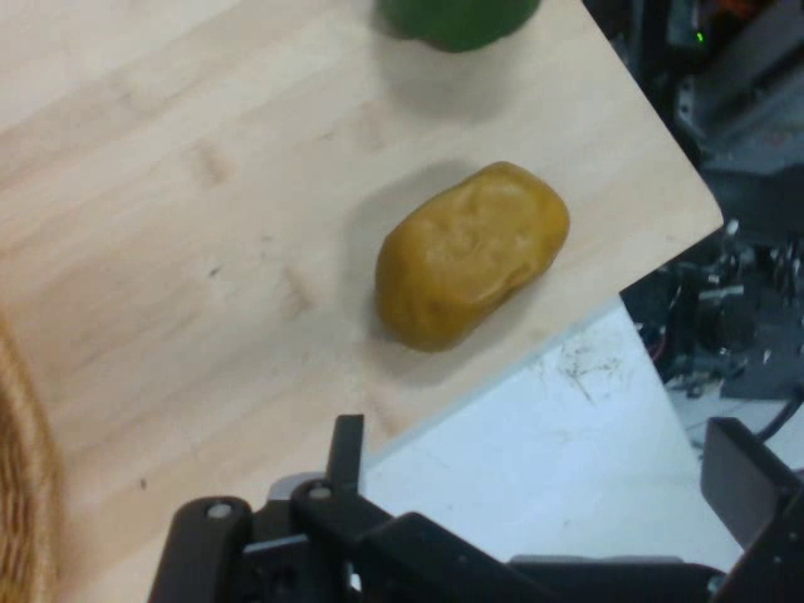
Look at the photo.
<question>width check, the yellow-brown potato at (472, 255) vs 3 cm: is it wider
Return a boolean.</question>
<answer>True</answer>
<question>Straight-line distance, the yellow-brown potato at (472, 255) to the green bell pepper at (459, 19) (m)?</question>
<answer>Looks like 0.108 m.</answer>
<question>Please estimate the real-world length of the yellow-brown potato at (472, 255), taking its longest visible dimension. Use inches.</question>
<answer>Somewhere around 3.6 in.</answer>
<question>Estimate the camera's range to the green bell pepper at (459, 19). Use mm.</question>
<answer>It's roughly 334 mm from the lens.</answer>
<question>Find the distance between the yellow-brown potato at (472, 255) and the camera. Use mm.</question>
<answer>The yellow-brown potato at (472, 255) sits about 307 mm away.</answer>
